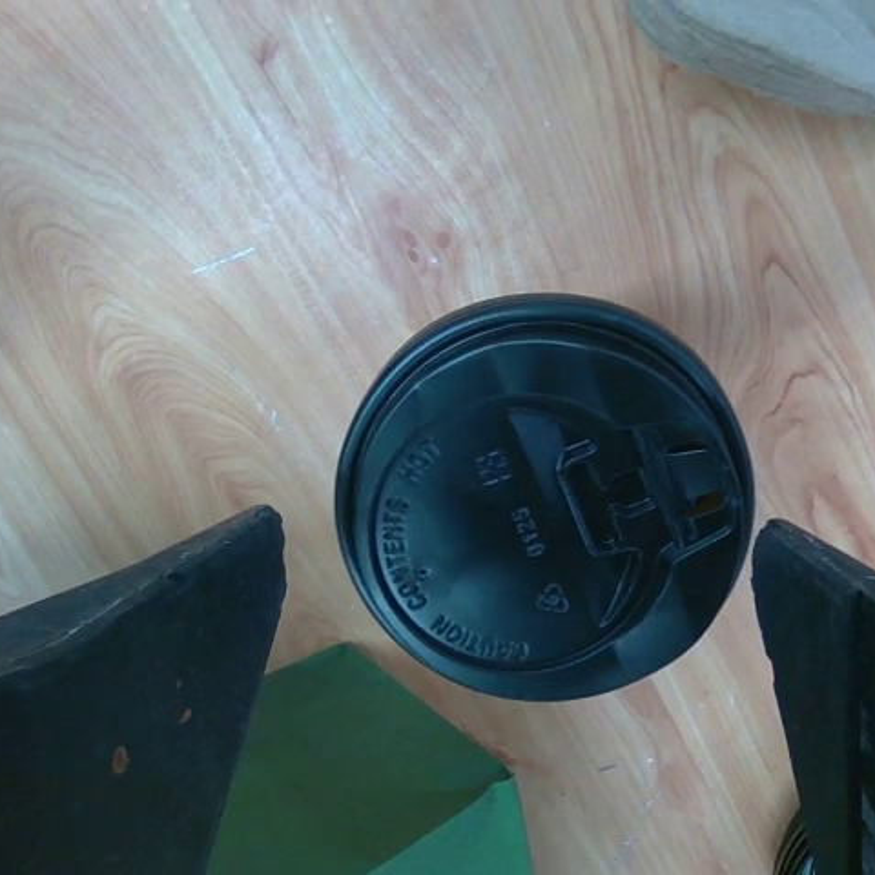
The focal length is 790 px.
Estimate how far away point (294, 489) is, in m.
0.278
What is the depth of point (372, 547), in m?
0.160
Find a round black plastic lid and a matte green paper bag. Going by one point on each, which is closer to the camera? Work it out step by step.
Round black plastic lid: pixel (547, 482), depth ≈ 15.4 cm
Matte green paper bag: pixel (370, 793), depth ≈ 21.3 cm
Depths: 15.4 < 21.3
Closer: round black plastic lid
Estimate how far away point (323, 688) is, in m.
0.270
